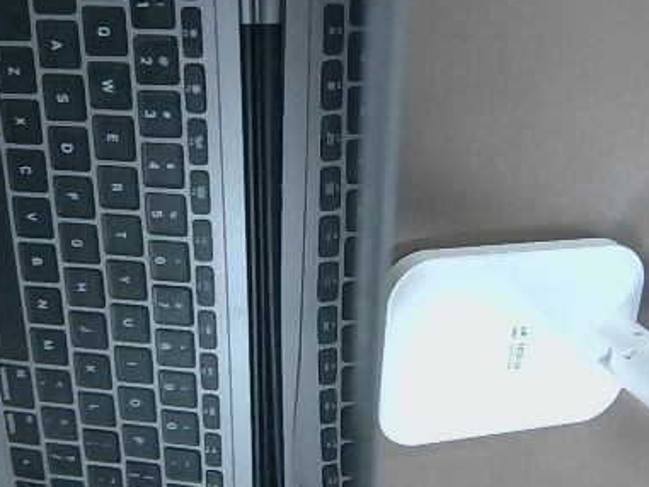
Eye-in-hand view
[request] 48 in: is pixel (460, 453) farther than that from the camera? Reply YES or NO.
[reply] NO
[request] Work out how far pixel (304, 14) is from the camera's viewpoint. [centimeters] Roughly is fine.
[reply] 27 cm
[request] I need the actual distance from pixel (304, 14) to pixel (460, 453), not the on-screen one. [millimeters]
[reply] 333 mm
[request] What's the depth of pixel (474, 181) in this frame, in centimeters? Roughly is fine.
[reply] 45 cm
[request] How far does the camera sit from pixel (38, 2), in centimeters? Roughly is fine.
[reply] 28 cm
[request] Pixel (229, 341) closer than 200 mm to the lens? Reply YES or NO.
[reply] NO
